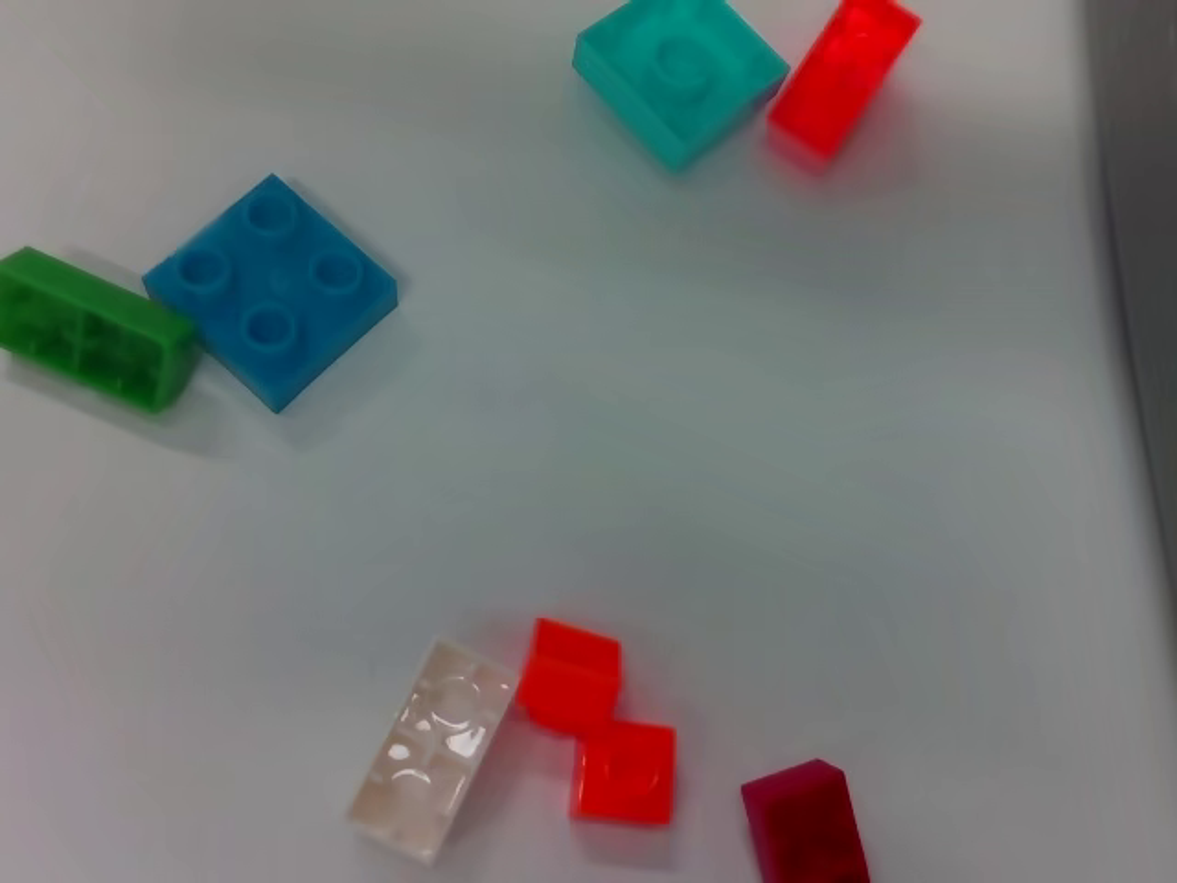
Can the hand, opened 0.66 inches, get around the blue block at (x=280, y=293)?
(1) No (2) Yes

1

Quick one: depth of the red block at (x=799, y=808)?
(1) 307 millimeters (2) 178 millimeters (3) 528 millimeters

2

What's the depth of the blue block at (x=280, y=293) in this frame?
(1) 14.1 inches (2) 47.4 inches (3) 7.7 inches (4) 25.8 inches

3

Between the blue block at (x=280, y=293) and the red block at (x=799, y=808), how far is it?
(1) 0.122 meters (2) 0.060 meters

1

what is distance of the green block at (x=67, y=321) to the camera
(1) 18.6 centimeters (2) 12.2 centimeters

1

